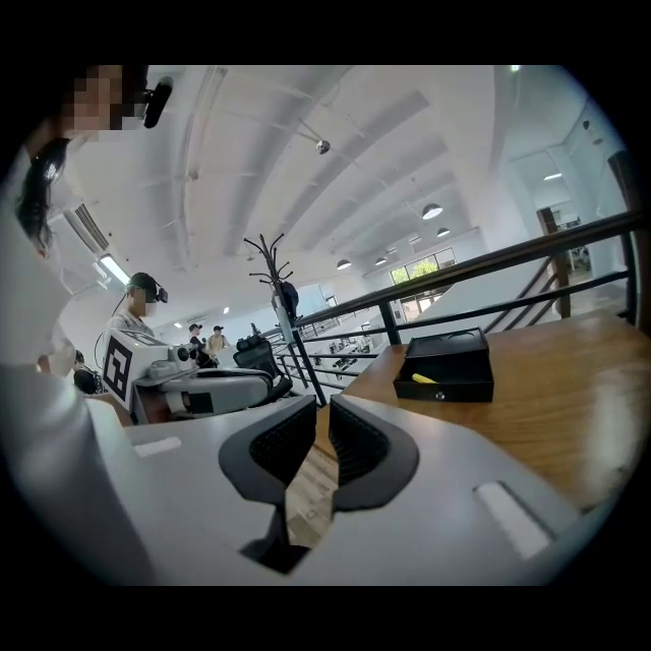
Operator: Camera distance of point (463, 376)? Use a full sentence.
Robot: Looking through the camera, point (463, 376) is about 32.0cm away.
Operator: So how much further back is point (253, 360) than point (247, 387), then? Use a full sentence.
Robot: Subtracting the depth of point (247, 387) from that of point (253, 360) gives 170.4cm.
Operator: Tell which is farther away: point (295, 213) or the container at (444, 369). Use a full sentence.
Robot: From the camera's viewpoint, the farther of point (295, 213) and the container at (444, 369) is point (295, 213).
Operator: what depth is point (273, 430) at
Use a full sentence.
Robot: The camera is separated from point (273, 430) by 6.2cm.
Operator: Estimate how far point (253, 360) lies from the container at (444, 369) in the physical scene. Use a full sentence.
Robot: The actual distance between the container at (444, 369) and point (253, 360) is close to 197.1cm.
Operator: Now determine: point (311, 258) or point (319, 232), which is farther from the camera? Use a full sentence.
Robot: Comparing point (311, 258) with point (319, 232), the object at greater depth is point (311, 258).
